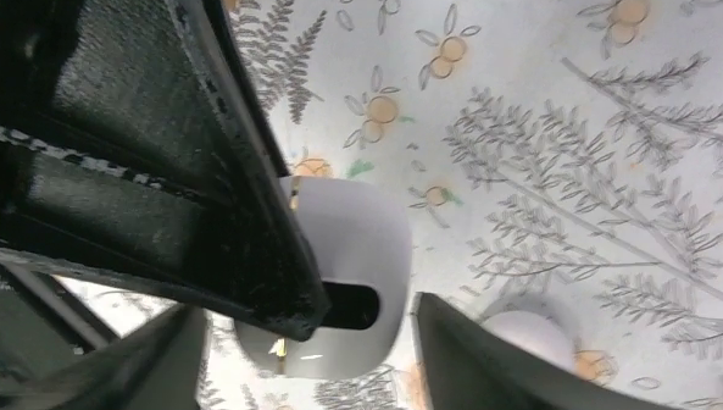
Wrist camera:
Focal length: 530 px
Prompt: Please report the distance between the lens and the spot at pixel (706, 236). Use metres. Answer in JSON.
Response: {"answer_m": 0.195}

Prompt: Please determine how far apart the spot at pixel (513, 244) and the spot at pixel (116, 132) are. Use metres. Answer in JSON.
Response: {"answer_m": 0.163}

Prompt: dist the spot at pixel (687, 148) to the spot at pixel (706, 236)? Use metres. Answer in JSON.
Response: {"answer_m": 0.032}

